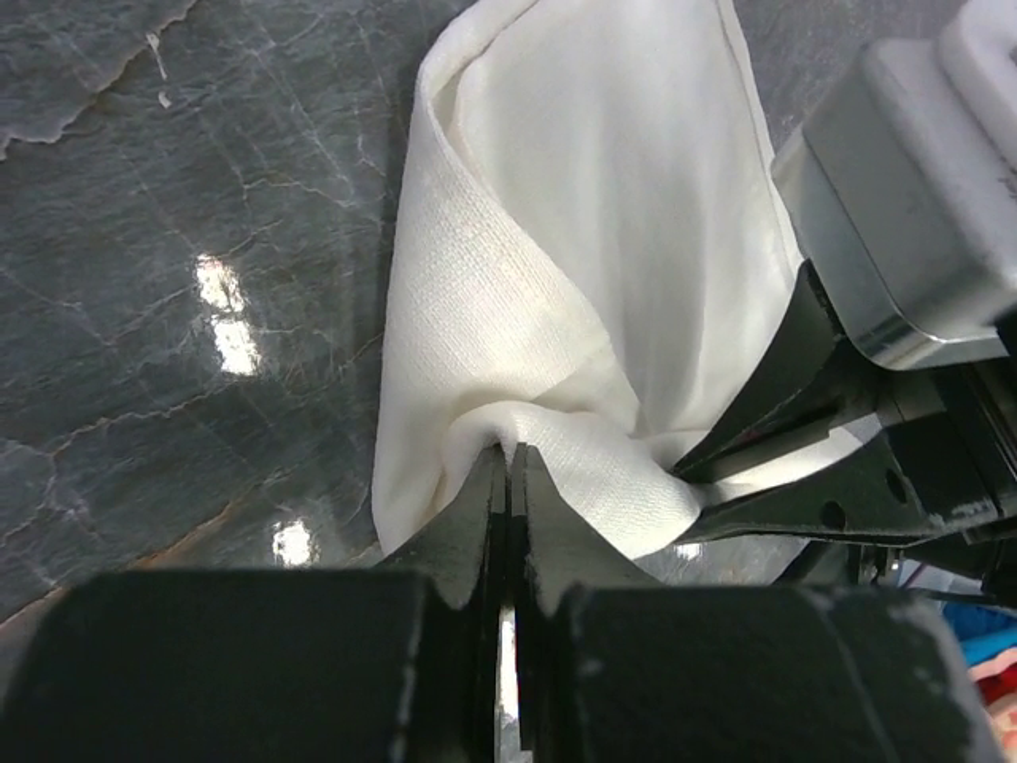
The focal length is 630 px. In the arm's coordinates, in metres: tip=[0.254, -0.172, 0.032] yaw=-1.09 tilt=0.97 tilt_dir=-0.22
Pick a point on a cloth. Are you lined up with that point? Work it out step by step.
Cloth: pixel (595, 263)
Going straight down, the gripper lands at: (446, 440)
Gap right in the image ≈ 0.058 m
Gap up in the image ≈ 0.046 m
Image right, in the arm's axes = (cos(yaw), sin(yaw)) = (cos(-1.09), sin(-1.09)) = (0.462, -0.887)
Image up, in the arm's axes = (-sin(yaw), cos(yaw)) = (0.887, 0.462)
Move = gap right × image right + gap up × image up = 0.058 × (0.462, -0.887) + 0.046 × (0.887, 0.462) = (0.068, -0.030) m
Goal = tip + move = (0.254, -0.172) + (0.068, -0.030) = (0.322, -0.202) m
Distance to move = √(0.068² + (-0.030)²) = 0.074 m
Lined up (within 0.02 m)? 0.074 ≥ 0.02, so no
